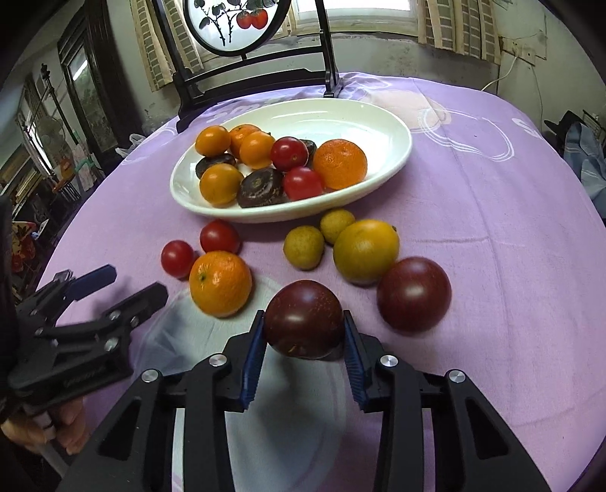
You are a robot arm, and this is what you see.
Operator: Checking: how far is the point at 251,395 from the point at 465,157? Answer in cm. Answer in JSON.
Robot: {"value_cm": 28.6}
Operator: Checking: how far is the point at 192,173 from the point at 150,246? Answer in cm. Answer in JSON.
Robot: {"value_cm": 9.6}
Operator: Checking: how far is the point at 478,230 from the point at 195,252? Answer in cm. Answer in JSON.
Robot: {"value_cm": 23.5}
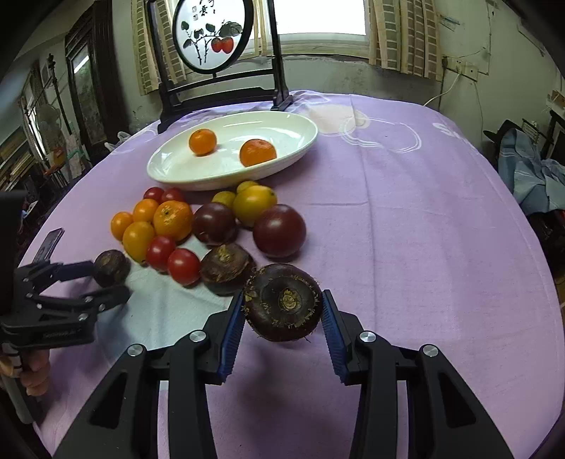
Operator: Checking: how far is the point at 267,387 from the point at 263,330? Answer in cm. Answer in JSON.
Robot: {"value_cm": 4.5}
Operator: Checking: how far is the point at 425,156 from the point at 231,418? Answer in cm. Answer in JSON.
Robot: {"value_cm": 37.8}
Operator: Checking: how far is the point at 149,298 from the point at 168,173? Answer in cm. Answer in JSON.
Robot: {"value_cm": 19.8}
